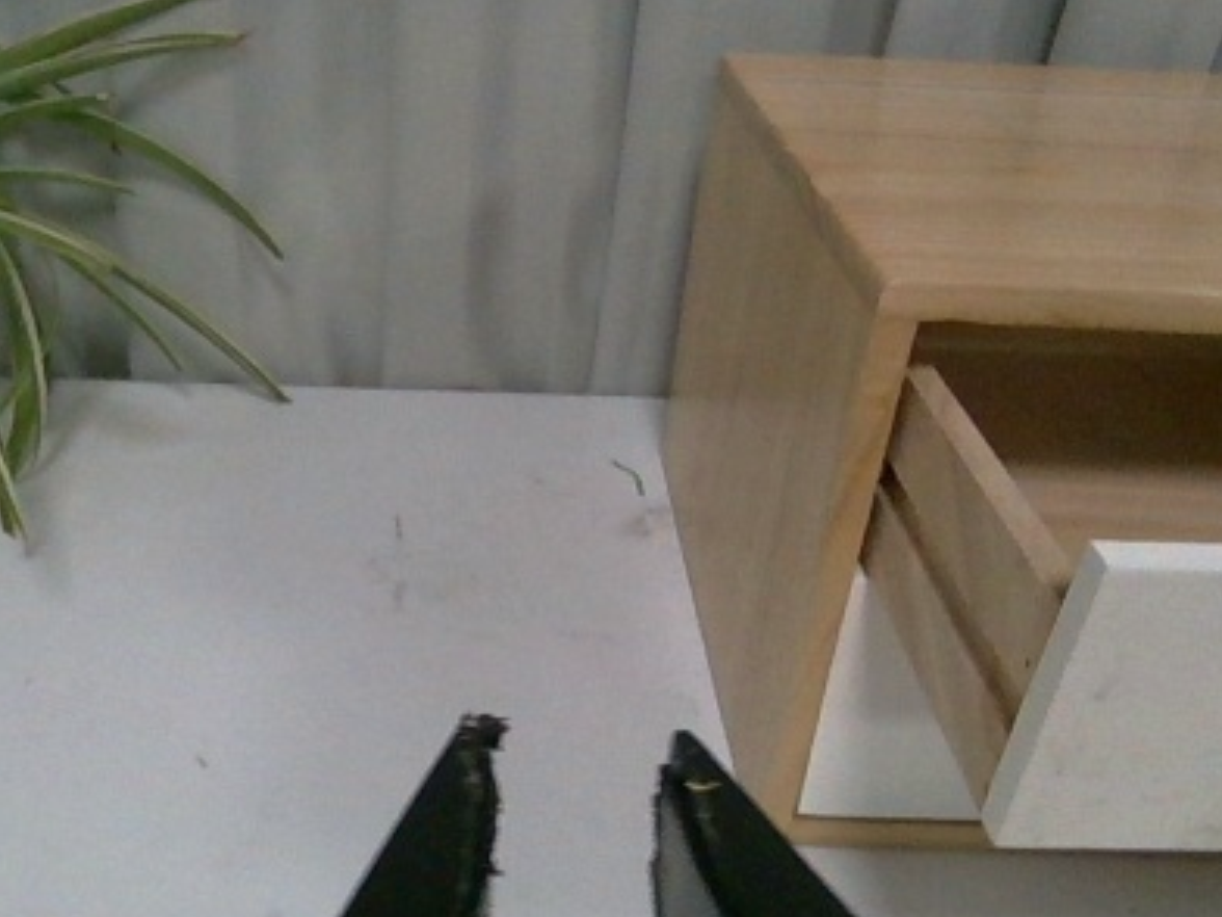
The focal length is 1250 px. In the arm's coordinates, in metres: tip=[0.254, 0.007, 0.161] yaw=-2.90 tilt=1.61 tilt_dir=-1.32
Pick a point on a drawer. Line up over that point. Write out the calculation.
Drawer: pixel (1211, 697)
Spot straight below the gripper: below the image
Offset right in the image ~ 0.153 m
Offset up in the image ~ 0.123 m
Image right, in the arm's axes = (cos(yaw), sin(yaw)) = (cos(-2.90), sin(-2.90)) = (-0.971, -0.239)
Image up, in the arm's axes = (-sin(yaw), cos(yaw)) = (0.239, -0.971)
Move = offset right * image right + offset up * image up = 0.153 * (-0.971, -0.239) + 0.123 * (0.239, -0.971) = (-0.119, -0.156) m
New position = tip + move = (0.254, 0.007) + (-0.119, -0.156) = (0.135, -0.149) m
Length of the move = sqrt((-0.119)**2 + (-0.156)**2) = 0.196 m
Already lined up (within 0.02 m)? 0.196 >= 0.02, so no
